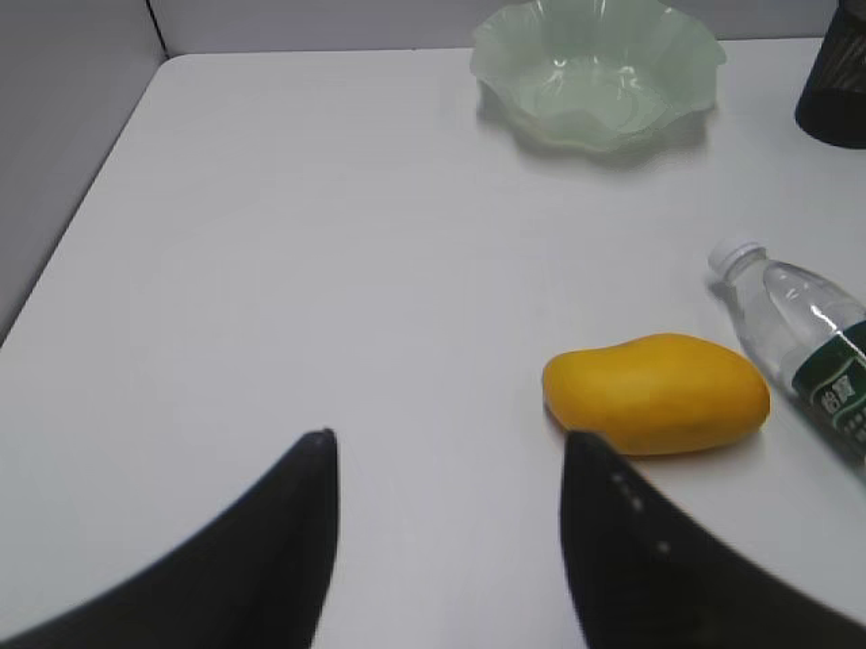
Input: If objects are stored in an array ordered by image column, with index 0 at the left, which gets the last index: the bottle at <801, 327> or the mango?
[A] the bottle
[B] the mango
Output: A
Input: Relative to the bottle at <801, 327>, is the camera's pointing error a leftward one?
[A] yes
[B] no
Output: A
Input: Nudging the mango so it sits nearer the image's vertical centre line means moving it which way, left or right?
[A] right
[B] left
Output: B
